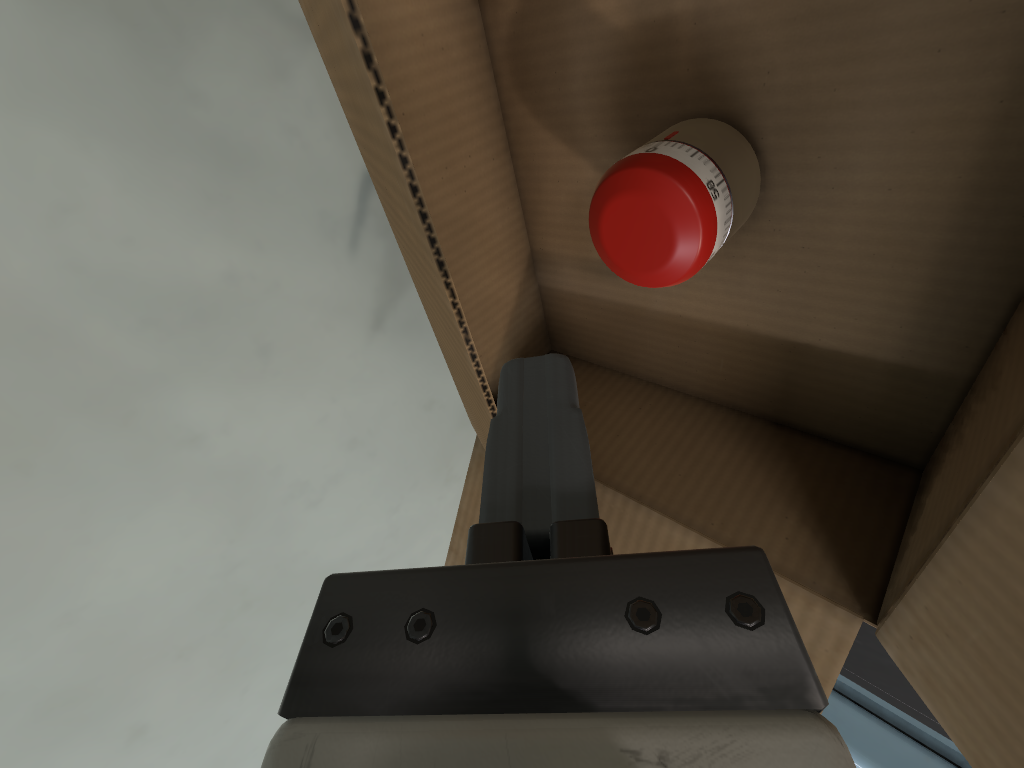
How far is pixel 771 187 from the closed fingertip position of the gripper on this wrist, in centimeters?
16.5

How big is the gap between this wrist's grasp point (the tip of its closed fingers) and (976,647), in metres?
0.166

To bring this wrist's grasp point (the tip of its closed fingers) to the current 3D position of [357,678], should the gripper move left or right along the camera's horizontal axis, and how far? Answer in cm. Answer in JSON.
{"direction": "left", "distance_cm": 2.9}

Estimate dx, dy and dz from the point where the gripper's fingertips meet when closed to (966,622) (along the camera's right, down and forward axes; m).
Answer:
(0.139, 0.079, 0.013)

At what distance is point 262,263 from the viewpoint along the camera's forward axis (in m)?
0.470

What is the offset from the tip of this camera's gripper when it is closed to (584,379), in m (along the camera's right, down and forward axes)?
(0.051, -0.002, 0.231)

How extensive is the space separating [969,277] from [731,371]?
0.394 ft

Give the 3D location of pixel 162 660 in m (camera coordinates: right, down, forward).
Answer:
(-0.411, 0.325, 0.520)

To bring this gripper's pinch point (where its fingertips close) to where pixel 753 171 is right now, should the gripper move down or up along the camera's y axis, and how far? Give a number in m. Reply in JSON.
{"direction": "up", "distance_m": 0.093}

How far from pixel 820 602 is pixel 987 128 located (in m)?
0.200

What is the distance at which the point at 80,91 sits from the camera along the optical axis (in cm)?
34.2

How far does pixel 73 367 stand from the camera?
38.7 centimetres

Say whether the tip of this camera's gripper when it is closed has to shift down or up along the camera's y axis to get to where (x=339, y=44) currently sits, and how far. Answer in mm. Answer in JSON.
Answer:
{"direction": "up", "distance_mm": 98}

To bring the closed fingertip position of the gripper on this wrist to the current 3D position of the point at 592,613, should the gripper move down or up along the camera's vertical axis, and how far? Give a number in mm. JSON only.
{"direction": "down", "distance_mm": 34}

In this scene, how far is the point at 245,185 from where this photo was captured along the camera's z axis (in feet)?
1.436

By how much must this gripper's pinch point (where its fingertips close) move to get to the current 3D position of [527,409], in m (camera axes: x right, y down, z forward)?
(-0.004, 0.008, -0.021)

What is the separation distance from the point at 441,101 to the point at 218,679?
72.7 centimetres

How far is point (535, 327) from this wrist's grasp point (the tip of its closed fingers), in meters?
0.250

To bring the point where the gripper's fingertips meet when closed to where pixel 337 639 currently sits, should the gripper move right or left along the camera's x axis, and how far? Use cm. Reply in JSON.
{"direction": "left", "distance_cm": 3.3}

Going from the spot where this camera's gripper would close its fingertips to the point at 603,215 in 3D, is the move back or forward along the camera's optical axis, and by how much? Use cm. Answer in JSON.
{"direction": "forward", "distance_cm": 7.3}
